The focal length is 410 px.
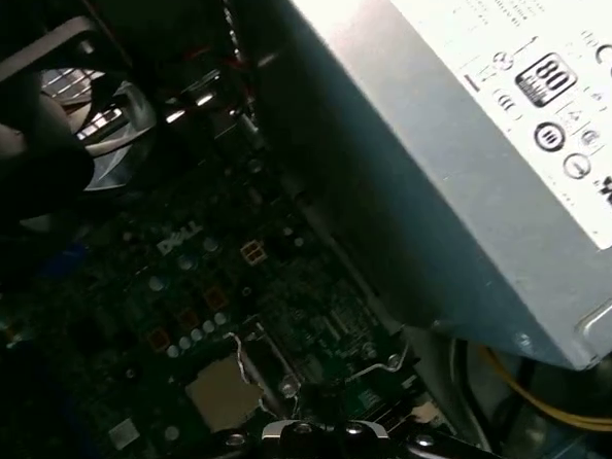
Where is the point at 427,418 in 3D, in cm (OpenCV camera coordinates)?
(5.9, 9.2, 19.6)

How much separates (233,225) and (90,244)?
0.080m

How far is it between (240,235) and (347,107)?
137 millimetres

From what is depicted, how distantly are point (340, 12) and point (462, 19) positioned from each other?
0.089ft

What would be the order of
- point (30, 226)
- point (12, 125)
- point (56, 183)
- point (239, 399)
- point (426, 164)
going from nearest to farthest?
point (426, 164)
point (12, 125)
point (56, 183)
point (30, 226)
point (239, 399)

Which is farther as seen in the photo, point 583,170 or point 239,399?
point 239,399

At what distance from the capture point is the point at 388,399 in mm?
212

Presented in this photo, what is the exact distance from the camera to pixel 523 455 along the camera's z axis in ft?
0.719

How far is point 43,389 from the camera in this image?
0.655 ft

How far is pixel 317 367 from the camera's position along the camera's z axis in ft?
0.706

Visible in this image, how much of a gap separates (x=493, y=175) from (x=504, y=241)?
0.046 feet

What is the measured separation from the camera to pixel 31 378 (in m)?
0.197

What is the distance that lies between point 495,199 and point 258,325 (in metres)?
0.157

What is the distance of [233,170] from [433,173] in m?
0.161

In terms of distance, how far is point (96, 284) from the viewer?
0.721ft

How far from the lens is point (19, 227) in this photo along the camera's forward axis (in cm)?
15.5

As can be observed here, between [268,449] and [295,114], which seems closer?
[268,449]

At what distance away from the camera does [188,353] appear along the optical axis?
21.3 cm

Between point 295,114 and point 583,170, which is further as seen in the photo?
point 295,114

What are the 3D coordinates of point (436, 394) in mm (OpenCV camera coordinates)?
(71, 91, 222)

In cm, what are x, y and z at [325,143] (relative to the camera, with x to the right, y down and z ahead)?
(0.6, -2.9, 14.1)

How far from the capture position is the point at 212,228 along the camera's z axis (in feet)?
0.743

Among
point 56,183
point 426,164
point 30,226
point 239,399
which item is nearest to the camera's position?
point 426,164
